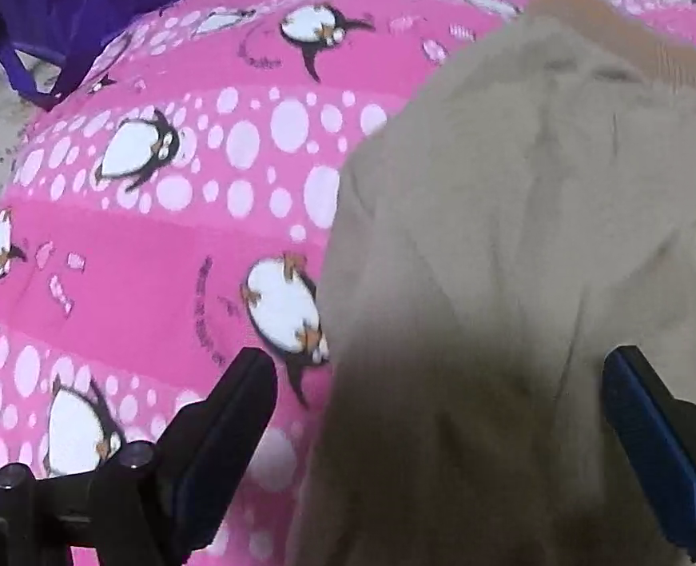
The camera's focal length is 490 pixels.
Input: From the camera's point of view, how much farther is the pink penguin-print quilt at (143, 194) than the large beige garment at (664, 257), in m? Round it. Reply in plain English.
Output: Relative to the camera, the pink penguin-print quilt at (143, 194) is deeper than the large beige garment at (664, 257) by 0.08 m.
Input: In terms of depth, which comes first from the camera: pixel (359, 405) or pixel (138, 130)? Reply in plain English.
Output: From the camera's viewpoint, the closer of pixel (359, 405) and pixel (138, 130) is pixel (359, 405).
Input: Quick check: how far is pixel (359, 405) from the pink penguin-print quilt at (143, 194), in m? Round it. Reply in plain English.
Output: The segment joining pixel (359, 405) and the pink penguin-print quilt at (143, 194) has a length of 0.15 m.
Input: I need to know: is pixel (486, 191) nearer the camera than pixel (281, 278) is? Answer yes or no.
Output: Yes.
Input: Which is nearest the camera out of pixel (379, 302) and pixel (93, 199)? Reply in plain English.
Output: Between pixel (379, 302) and pixel (93, 199), the lens is nearest to pixel (379, 302).
